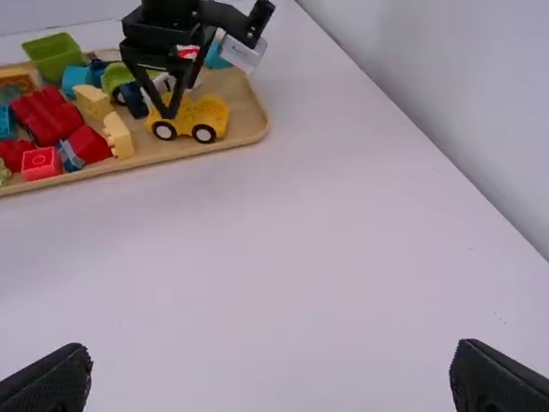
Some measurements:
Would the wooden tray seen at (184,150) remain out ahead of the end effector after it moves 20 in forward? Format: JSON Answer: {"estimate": false}
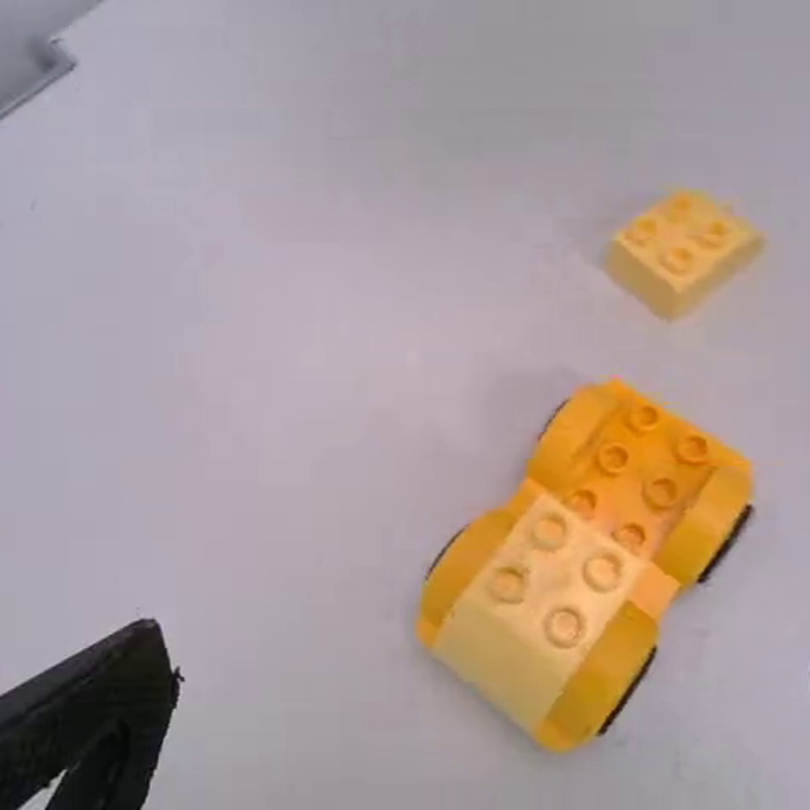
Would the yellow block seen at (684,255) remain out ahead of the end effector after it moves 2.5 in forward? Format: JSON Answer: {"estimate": true}
